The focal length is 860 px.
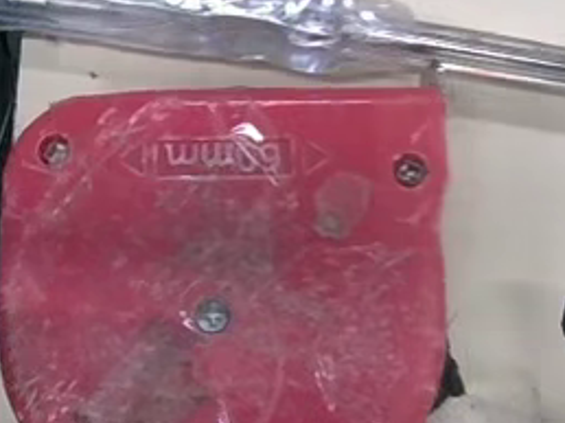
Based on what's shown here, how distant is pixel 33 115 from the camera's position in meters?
0.12

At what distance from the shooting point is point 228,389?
0.336 ft

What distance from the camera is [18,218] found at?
0.345ft

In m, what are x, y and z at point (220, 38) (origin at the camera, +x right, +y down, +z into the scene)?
(-0.009, -0.025, 0.125)

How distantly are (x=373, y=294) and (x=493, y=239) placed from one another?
2.5cm

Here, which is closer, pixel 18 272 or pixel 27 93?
pixel 18 272

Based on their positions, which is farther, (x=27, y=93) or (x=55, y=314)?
(x=27, y=93)

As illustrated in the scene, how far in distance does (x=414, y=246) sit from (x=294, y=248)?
0.01m

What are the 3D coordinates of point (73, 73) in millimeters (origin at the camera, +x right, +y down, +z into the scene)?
(-30, -20, 124)

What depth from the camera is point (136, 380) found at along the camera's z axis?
10.2 centimetres

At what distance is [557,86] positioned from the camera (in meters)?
0.13

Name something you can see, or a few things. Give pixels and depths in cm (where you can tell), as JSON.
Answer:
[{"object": "tape measure", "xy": [222, 301], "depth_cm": 10.2}, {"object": "clear screwdriver", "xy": [259, 25]}]

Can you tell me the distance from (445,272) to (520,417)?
0.02 m

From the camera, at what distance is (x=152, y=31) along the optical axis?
0.12 metres

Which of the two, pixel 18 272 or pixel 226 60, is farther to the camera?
pixel 226 60

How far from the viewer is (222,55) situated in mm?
125

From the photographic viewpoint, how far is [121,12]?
12.4 centimetres

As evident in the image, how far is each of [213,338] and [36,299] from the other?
2.2 centimetres
